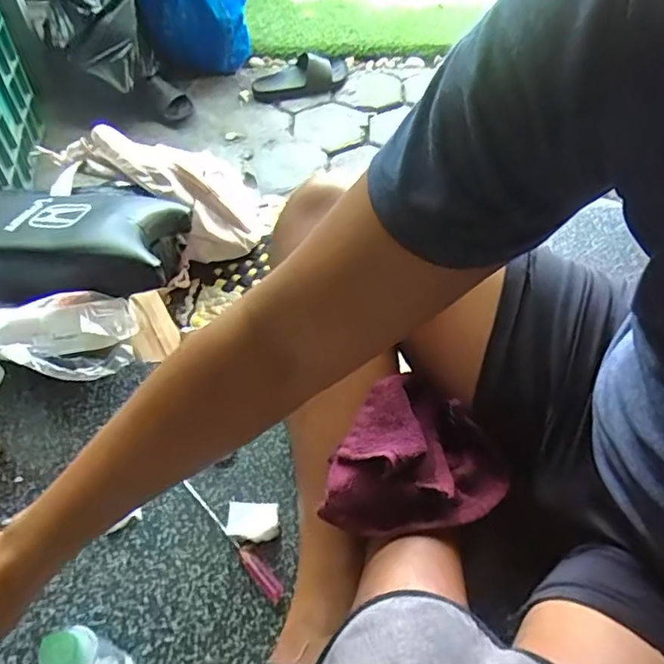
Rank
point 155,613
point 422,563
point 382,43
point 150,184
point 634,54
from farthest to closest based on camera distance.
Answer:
point 382,43 → point 150,184 → point 155,613 → point 422,563 → point 634,54

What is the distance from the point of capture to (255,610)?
547 mm

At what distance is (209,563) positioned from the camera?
1.889ft

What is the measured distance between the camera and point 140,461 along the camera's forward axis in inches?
15.41

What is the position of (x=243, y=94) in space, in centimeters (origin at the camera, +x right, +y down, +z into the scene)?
(-25.3, -67.5, 161.0)

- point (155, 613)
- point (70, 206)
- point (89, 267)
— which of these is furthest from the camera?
point (70, 206)

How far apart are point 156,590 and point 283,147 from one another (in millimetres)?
1204

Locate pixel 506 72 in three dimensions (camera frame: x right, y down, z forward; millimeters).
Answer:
(75, -113, 251)

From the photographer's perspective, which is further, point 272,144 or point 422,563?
point 272,144

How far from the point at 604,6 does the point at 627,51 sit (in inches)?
0.75

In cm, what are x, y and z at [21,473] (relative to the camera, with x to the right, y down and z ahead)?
(-35.3, 16.1, 63.9)

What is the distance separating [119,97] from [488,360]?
1385mm

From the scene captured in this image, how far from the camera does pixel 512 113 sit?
0.25 meters

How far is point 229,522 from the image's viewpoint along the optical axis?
23.07 inches

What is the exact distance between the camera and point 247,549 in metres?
0.57

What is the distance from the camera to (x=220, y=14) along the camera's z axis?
1.55 m

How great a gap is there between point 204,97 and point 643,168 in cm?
154.8

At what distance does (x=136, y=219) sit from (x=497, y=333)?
1.625 feet

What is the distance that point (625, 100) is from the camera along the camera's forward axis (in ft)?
0.76

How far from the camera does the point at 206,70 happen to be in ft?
5.24

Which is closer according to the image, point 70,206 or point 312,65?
point 70,206

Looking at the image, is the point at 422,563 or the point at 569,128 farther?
the point at 422,563

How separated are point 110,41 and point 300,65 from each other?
51.7 centimetres
